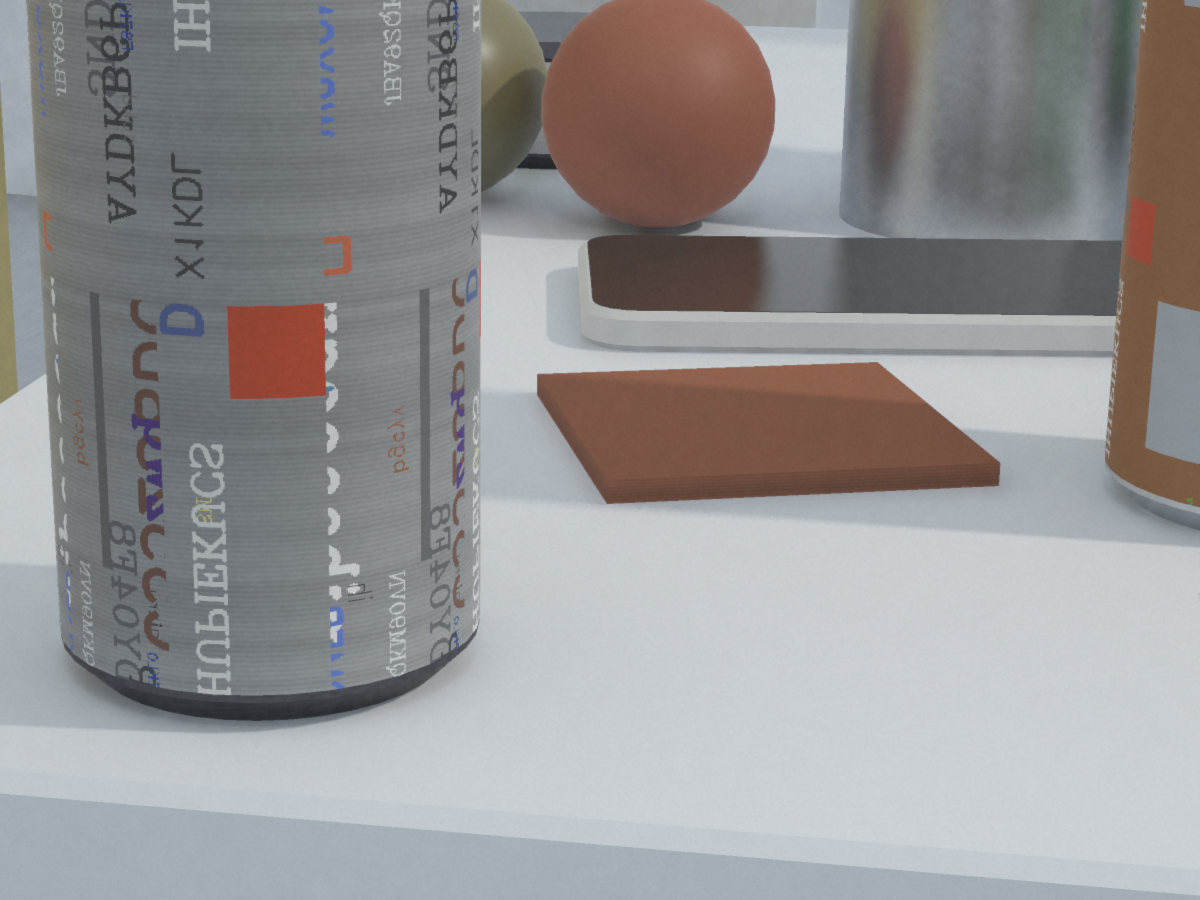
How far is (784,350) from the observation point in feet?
1.482

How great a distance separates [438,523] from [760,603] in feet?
0.193

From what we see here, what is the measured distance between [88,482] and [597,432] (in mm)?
126

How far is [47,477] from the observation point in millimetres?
369

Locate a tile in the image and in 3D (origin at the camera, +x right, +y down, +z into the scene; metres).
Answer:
(758,433), at (0.026, -0.003, 0.385)

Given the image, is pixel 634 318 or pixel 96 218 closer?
pixel 96 218

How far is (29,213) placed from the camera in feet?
13.136

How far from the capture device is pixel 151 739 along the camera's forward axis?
27.3 centimetres

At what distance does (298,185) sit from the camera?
257 millimetres

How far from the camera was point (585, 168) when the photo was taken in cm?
54.8

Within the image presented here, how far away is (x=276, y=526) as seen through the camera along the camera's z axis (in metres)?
0.267

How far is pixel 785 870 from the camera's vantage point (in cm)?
25.0

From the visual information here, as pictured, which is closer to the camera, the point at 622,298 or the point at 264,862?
the point at 264,862

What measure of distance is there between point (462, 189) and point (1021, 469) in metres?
0.142

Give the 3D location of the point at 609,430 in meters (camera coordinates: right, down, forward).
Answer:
(0.002, -0.003, 0.385)

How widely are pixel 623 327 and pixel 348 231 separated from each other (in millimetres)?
192

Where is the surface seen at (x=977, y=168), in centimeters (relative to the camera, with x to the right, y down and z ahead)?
(8.8, -6.6, 54.5)

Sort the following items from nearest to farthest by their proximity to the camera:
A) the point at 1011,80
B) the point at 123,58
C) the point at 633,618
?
the point at 123,58
the point at 633,618
the point at 1011,80
